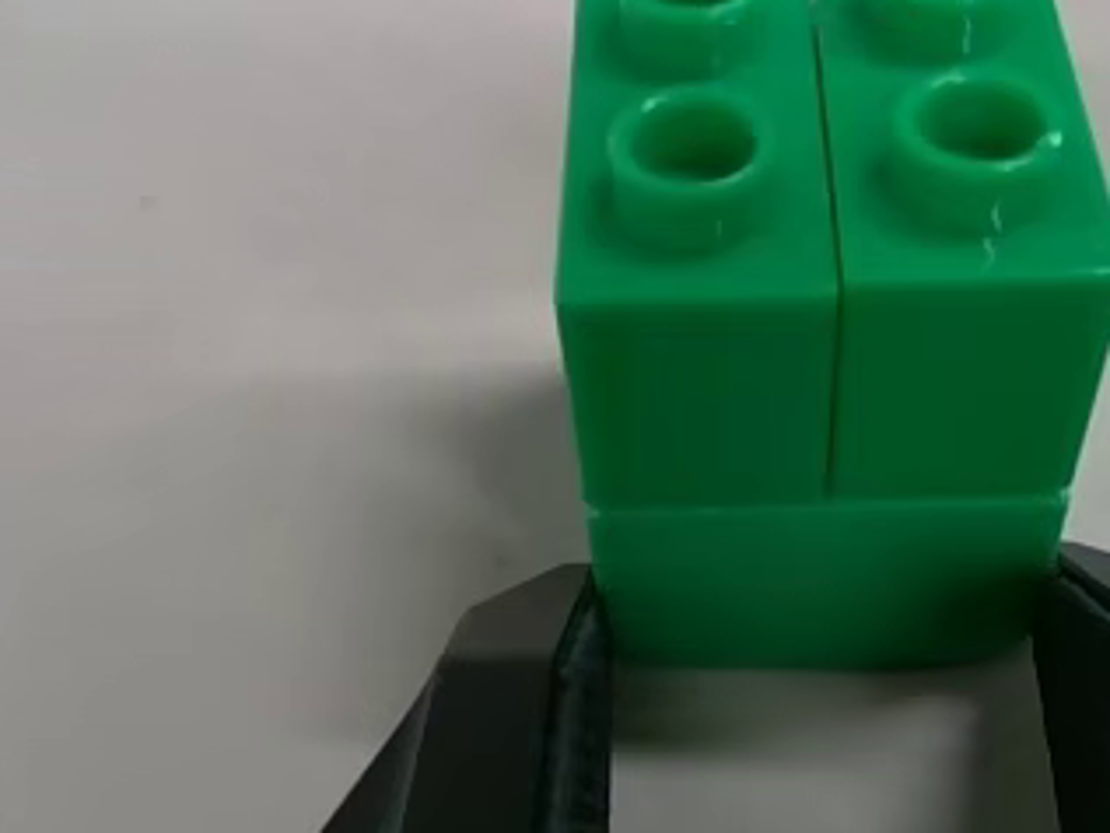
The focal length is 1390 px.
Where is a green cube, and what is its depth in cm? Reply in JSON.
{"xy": [691, 239], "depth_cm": 8.1}
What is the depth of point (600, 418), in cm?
8.7
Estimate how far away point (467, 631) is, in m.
0.09
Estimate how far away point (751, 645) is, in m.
0.10
